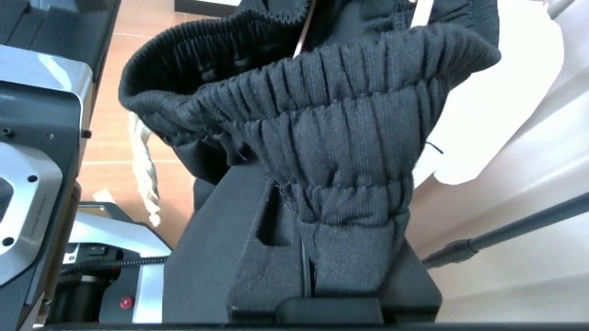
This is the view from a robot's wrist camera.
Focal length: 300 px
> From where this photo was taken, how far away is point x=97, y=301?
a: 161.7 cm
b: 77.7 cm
b
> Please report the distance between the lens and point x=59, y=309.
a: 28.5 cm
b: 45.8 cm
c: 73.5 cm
c
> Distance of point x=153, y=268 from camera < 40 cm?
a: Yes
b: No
b
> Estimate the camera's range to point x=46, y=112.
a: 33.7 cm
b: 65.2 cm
a
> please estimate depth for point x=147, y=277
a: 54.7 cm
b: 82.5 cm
b
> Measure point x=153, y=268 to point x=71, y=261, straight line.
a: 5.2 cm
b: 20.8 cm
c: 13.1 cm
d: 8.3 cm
b
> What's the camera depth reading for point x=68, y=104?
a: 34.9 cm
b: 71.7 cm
a
